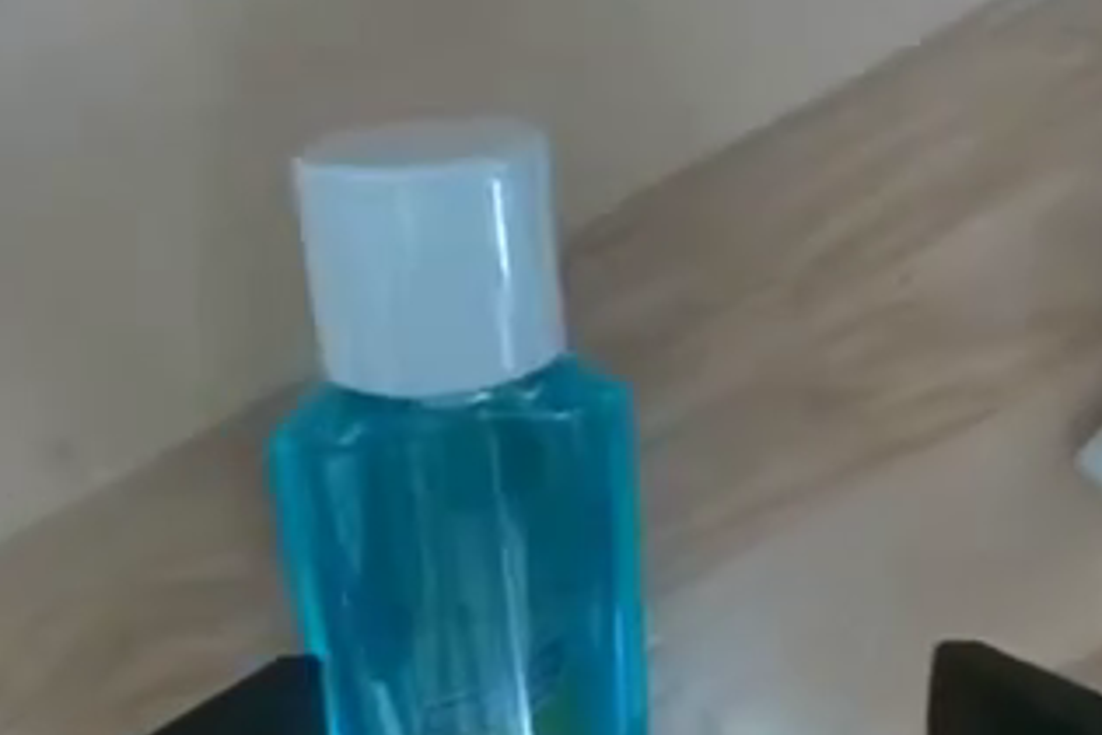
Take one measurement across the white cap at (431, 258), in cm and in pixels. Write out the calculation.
True size ≈ 2.2 cm
Opposite edges: (308, 272), (555, 245)
Size in the image = √((555 − 308)² + (272 − 245)²) = 248 px
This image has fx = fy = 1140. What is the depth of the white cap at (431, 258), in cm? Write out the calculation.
Distance from the camera = focal length × true size ÷ size in the image = 1140 × 2.2 ÷ 248 = 10.1 cm
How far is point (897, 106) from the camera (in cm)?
12.1
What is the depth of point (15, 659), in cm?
12.6
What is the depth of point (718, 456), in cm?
13.6
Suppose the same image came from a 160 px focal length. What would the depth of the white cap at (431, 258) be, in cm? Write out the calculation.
Distance from the camera = focal length × true size ÷ size in the image = 160 × 2.2 ÷ 248 = 1.4 cm
